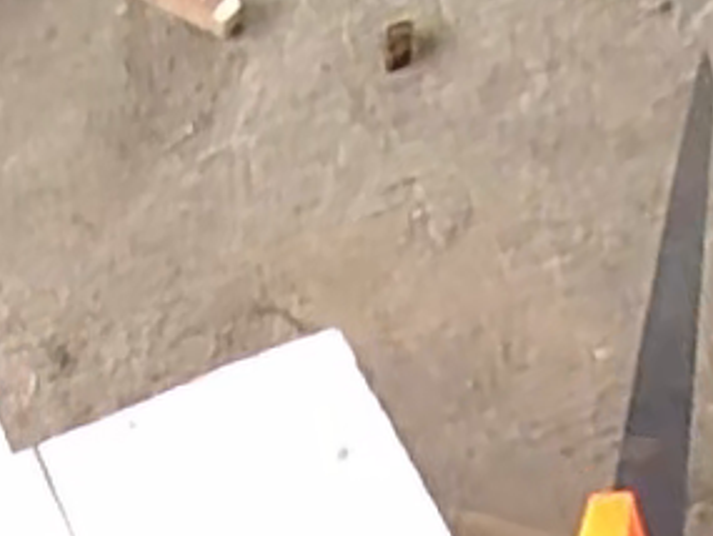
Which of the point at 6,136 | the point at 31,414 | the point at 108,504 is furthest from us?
the point at 6,136

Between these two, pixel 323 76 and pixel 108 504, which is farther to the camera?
pixel 323 76

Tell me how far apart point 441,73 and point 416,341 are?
19.3cm

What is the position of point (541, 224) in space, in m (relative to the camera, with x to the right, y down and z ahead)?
(0.106, -0.025, 0.903)

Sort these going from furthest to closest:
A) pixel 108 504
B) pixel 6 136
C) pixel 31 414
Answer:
pixel 6 136, pixel 31 414, pixel 108 504

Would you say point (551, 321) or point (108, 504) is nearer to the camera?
point (108, 504)

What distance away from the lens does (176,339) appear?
0.847 metres

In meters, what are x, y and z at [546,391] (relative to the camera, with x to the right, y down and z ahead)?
(0.103, 0.068, 0.846)

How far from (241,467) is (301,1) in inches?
20.55

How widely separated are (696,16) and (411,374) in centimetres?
31.5

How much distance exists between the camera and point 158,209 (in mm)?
889

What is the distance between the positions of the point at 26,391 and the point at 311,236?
7.45 inches

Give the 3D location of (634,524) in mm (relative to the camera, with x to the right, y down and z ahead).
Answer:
(90, 84, 505)

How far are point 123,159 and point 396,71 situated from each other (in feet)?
0.585

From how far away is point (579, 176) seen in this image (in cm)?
92.2

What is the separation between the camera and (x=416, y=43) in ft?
3.160

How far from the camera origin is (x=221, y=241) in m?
0.882

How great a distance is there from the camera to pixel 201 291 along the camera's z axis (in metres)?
0.863

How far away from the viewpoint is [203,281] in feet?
2.845

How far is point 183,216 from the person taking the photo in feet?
2.918

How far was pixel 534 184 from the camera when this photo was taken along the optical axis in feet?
3.016

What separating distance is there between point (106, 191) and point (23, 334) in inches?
4.19
